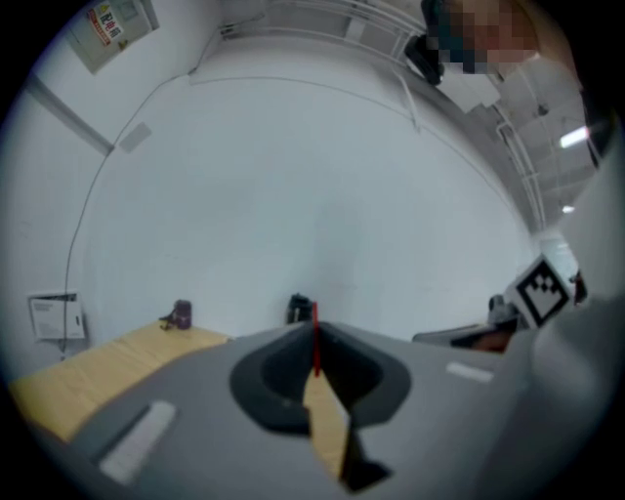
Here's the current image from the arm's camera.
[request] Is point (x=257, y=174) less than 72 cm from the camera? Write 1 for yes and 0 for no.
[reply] 1
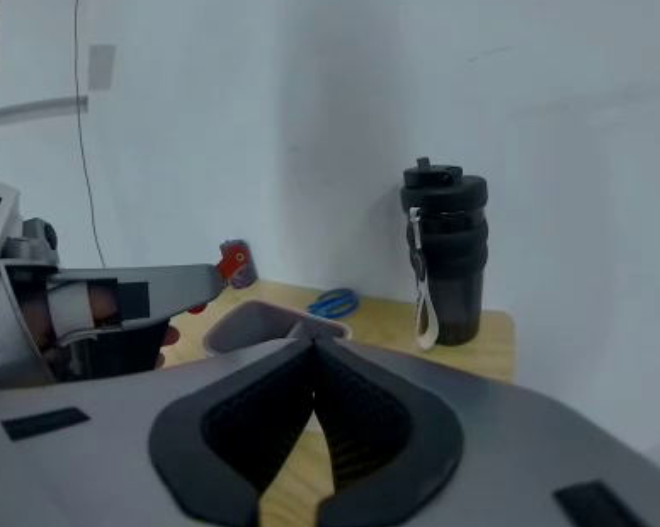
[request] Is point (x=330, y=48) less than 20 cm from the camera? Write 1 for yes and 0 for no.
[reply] 0
